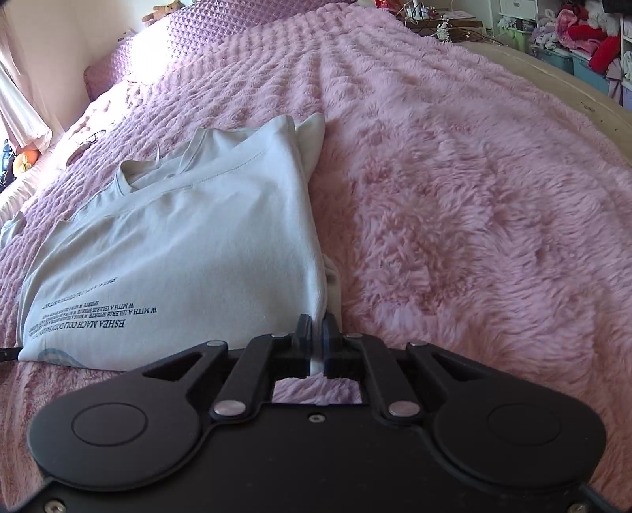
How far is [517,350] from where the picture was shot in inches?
3.86

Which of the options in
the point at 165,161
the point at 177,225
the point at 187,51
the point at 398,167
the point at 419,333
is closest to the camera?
the point at 419,333

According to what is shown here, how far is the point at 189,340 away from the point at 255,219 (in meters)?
0.085

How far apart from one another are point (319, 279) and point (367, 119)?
20.6 cm

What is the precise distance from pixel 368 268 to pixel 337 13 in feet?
5.216

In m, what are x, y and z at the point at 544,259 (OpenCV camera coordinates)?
(0.113, 0.002, 0.115)

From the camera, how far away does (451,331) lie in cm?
11.6

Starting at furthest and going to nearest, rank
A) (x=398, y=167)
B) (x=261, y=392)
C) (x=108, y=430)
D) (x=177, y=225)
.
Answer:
(x=177, y=225), (x=398, y=167), (x=261, y=392), (x=108, y=430)

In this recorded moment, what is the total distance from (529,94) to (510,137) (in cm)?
21.6

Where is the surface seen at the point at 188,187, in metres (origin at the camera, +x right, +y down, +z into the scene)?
(-0.136, -0.070, 0.281)

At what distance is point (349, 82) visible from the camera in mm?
392

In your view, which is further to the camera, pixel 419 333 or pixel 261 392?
pixel 419 333

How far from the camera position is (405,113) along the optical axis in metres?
0.250

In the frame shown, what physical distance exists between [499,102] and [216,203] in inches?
11.84

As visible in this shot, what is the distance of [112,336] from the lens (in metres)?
0.158

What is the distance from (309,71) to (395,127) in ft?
1.512

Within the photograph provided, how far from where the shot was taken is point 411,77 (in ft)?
1.095

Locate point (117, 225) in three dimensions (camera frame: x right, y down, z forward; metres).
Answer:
(-0.233, -0.034, 0.283)

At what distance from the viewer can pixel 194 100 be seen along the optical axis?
687 millimetres

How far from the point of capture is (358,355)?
0.090m

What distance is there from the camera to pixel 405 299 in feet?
0.441

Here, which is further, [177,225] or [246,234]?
[177,225]
